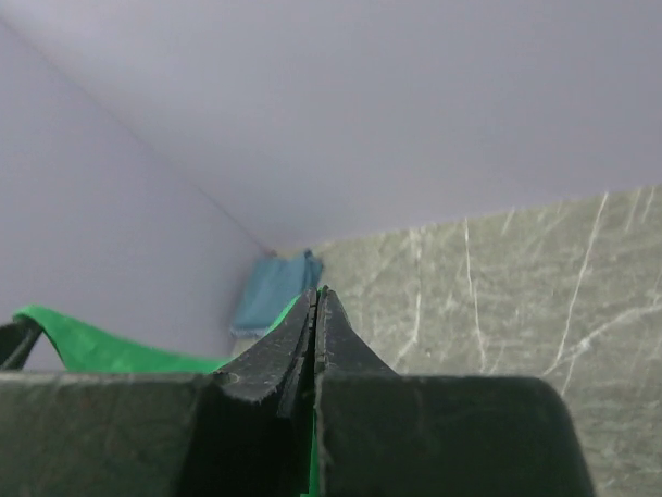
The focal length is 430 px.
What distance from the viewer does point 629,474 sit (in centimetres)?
47.5

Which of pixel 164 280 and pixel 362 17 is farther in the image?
pixel 164 280

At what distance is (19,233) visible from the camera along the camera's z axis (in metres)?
0.760

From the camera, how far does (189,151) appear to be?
3.097 ft

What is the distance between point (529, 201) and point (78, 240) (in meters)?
0.861

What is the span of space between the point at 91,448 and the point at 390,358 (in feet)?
2.480

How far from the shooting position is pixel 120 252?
0.895 m

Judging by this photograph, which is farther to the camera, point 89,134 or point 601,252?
point 89,134

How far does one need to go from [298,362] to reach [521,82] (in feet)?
2.068

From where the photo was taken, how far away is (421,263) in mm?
844

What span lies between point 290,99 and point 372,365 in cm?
72.1

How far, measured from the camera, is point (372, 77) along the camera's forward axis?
0.659 meters

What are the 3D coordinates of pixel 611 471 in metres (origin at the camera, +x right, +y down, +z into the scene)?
(0.323, 0.257, 0.485)

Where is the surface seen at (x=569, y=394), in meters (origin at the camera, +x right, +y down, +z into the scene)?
(0.314, 0.192, 0.557)

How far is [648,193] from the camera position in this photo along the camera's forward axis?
0.654 meters

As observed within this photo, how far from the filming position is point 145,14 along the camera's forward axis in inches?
26.97

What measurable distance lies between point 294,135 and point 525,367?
557 mm

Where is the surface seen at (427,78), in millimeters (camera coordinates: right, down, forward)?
(144, -253, 631)

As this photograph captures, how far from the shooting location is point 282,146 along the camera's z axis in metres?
0.842

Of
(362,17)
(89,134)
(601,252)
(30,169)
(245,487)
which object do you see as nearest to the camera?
(245,487)

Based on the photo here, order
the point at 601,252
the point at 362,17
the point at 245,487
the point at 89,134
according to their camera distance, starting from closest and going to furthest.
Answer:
the point at 245,487 → the point at 362,17 → the point at 601,252 → the point at 89,134

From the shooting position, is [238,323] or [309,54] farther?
[238,323]

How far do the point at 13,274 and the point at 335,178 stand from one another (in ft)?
2.001
